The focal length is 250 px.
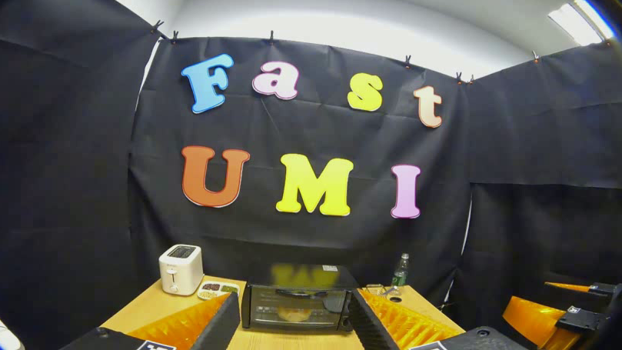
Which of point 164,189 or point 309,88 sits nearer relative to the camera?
point 164,189

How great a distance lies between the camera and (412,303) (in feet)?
2.48

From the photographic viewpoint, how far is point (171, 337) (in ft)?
0.23

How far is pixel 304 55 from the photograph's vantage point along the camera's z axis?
3.717 feet

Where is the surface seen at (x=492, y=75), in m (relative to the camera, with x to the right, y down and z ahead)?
(1.030, -0.663, 0.996)

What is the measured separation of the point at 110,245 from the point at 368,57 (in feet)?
5.32

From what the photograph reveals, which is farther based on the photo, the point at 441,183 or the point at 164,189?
the point at 441,183

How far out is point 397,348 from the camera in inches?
2.77

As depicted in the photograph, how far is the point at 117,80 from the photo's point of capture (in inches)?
27.40

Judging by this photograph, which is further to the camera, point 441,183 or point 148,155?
point 441,183

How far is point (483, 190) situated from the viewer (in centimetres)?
102.3

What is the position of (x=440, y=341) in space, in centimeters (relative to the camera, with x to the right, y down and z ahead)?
(5.3, 7.2, 6.5)

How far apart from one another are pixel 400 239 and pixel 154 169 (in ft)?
3.95

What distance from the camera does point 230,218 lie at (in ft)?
3.31

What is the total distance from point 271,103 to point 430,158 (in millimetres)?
817

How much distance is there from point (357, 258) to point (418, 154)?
25.53 inches

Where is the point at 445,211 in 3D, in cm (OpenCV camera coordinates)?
(69.5, 20.5, 111.8)

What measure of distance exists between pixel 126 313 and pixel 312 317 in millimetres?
546

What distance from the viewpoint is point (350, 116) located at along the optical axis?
1.16 meters

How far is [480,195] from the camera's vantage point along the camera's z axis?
1.04 metres

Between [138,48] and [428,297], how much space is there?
2032mm
